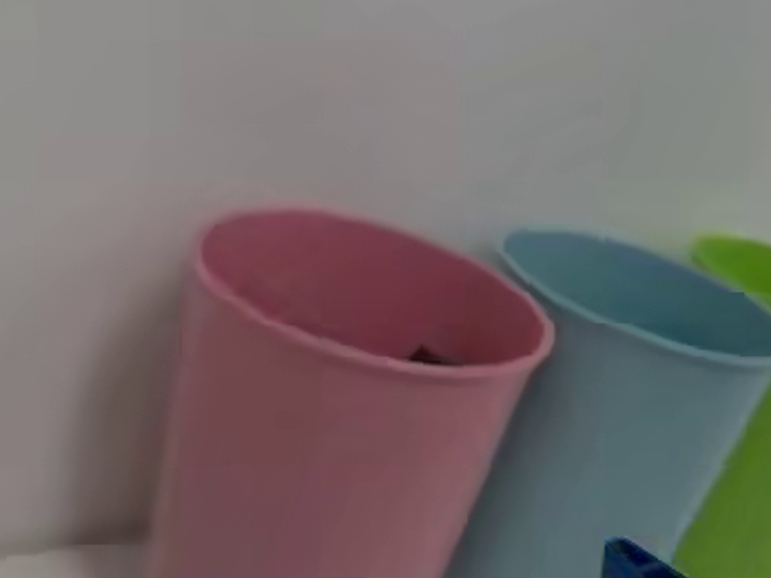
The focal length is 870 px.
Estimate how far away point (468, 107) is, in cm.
47.9
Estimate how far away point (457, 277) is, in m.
0.446
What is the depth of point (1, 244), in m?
0.409
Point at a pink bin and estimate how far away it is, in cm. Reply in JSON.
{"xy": [306, 503], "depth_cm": 35.3}
